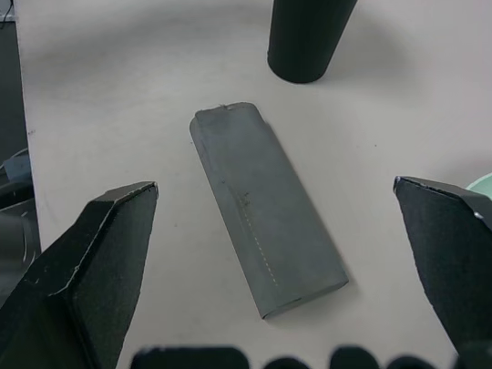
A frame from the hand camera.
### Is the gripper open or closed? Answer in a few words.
It is open.

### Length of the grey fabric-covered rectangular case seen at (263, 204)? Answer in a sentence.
At full length, the grey fabric-covered rectangular case seen at (263, 204) measures close to 15 cm.

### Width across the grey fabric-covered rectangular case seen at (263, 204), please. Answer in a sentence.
The estimated width of the grey fabric-covered rectangular case seen at (263, 204) is 6 cm.

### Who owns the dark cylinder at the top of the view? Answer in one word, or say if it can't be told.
Unknown

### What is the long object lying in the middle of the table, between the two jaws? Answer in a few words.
A grey rectangular case

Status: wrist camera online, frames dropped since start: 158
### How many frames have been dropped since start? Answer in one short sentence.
158 frames have been dropped since start.

